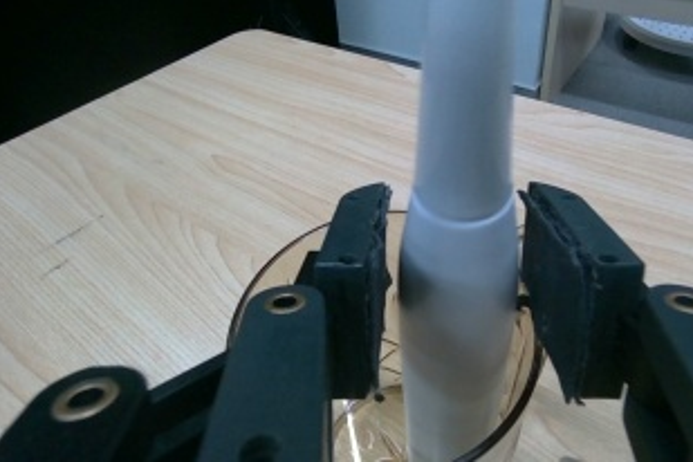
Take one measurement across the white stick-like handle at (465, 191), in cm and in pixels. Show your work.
Actual span ≈ 1.7 cm
Endpoints: (413, 191), (512, 191)
Span in pixels = 512 - 413 = 99 px
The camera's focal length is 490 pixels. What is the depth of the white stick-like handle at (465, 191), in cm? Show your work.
Depth = focal length × actual span / span in pixels = 490 × 1.7 / 99 = 8.4 cm
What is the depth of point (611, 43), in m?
1.69
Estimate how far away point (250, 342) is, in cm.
6.1
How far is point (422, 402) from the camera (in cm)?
10.5
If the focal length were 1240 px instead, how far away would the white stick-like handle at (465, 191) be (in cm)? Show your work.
Depth = focal length × actual span / span in pixels = 1240 × 1.7 / 99 = 21.3 cm
